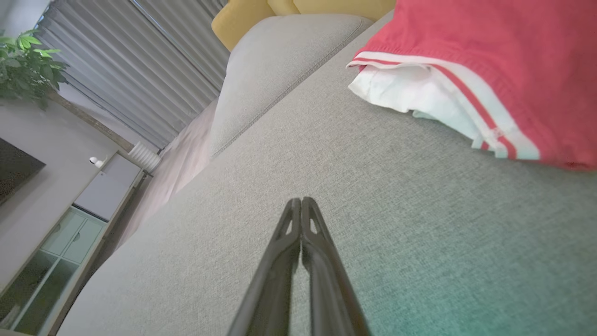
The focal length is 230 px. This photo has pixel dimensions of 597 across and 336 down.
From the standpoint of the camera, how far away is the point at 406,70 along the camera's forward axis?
0.533ft

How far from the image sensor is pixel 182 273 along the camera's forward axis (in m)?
0.235

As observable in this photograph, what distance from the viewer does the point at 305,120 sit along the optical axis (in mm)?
264

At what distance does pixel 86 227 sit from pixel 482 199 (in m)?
2.609

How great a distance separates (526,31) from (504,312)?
0.130 metres

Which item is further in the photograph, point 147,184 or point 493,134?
point 147,184

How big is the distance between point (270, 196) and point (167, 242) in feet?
0.600

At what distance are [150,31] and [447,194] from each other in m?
3.894

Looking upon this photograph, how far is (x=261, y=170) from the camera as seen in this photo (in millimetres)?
256

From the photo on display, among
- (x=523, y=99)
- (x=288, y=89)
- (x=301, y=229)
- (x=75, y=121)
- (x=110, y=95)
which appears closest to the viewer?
(x=301, y=229)

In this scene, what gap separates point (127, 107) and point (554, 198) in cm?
431.9

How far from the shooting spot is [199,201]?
0.313 m

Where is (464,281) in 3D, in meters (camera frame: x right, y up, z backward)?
(0.075, -0.043, -0.103)

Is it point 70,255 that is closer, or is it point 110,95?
point 70,255

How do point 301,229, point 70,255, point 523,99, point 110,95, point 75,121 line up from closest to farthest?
point 301,229
point 523,99
point 70,255
point 75,121
point 110,95

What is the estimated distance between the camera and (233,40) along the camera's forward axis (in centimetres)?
236.9

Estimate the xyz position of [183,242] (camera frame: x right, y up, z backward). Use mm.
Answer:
(-138, -67, -272)

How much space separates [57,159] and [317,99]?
3.194m

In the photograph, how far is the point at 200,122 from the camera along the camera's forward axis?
3.003m

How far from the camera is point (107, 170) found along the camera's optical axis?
2.346m

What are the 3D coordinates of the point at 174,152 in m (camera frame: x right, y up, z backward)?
(-1.594, 0.440, -2.935)

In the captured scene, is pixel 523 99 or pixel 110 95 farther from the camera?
pixel 110 95

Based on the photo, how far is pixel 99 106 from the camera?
3.225 meters
